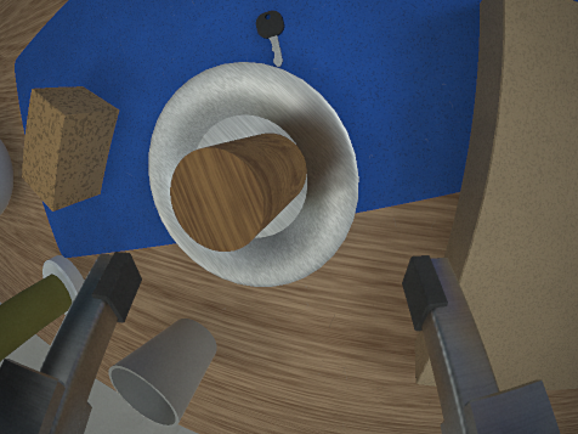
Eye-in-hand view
What's the distance to the box located at [562, 182] from the camera position?
A. 26 centimeters
B. 12 centimeters
C. 54 centimeters
B.
What's the distance to the cylinder located at [236, 189] from the camera position?
A. 14 centimeters
B. 20 centimeters
C. 31 centimeters
D. 9 centimeters
A.
What's the distance to the key located at [272, 32] from the camera position?
A. 79 centimeters
B. 48 centimeters
C. 18 centimeters
D. 30 centimeters
C.
What's the distance to point [128, 152] from the camera position?
A. 244 centimeters
B. 114 centimeters
C. 54 centimeters
D. 25 centimeters
D.
What's the distance to point [316, 120] from the camera position?
A. 18 centimeters
B. 9 centimeters
A.
What's the distance to point [72, 69] from the camera position?
A. 40 centimeters
B. 24 centimeters
C. 15 centimeters
D. 65 centimeters
B.
Quick one: depth of the cup located at [165, 371]?
A. 11 centimeters
B. 16 centimeters
C. 22 centimeters
D. 31 centimeters
C.
